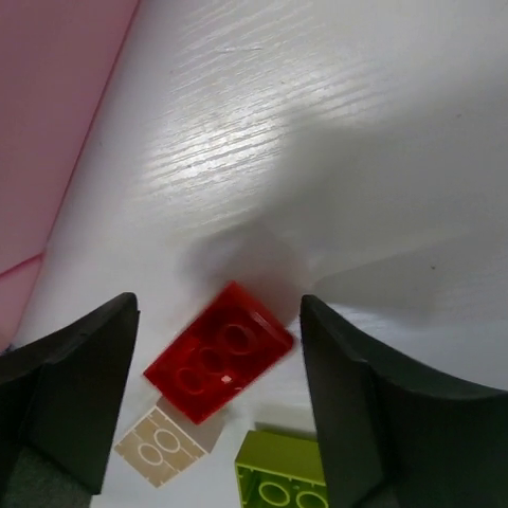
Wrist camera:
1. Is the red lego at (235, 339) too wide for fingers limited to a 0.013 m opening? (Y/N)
Y
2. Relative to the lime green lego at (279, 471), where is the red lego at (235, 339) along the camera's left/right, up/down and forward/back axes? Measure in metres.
left 0.018 m; up 0.056 m; back 0.014 m
